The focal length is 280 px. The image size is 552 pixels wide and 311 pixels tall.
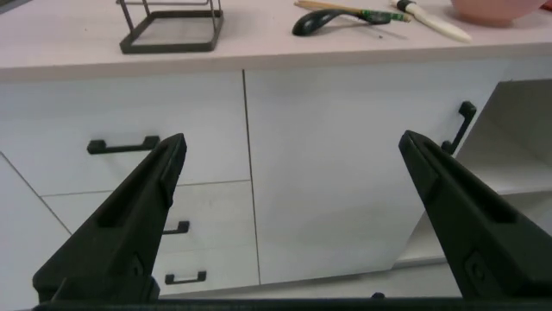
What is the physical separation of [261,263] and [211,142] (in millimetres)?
404

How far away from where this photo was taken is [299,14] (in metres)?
0.496

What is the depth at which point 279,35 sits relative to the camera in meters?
0.405

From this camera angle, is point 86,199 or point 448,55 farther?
point 86,199

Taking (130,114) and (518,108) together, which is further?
(518,108)

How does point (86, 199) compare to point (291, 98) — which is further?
point (86, 199)

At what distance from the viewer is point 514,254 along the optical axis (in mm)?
70

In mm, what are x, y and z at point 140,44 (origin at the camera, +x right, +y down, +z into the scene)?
(-166, -143, 353)

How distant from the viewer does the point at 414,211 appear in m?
0.639

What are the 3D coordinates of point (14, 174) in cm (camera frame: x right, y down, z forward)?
(-42.1, 2.3, 46.2)

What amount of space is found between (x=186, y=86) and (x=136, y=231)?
334 millimetres

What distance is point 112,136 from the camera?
1.401 feet

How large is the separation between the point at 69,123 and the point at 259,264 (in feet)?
1.703

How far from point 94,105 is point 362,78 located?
0.375 meters

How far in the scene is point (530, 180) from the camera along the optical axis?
0.687m

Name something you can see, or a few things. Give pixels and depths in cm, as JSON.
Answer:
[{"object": "spoon", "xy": [321, 21], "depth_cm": 39.9}]

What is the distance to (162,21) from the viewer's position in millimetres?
456

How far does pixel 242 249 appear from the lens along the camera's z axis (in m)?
0.668
